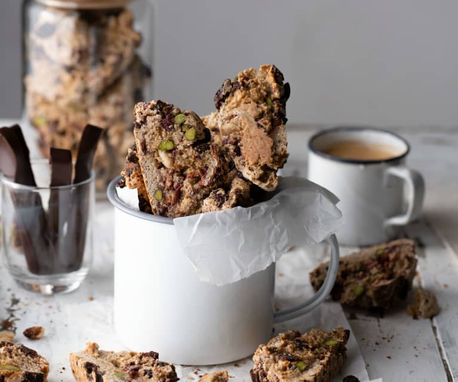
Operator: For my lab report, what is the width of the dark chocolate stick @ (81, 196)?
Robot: 1.1 cm
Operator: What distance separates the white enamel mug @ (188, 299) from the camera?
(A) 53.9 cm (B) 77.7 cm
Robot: (A) 53.9 cm
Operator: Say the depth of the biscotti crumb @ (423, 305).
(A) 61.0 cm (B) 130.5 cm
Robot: (A) 61.0 cm
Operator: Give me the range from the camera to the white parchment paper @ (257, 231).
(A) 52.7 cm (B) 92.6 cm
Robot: (A) 52.7 cm
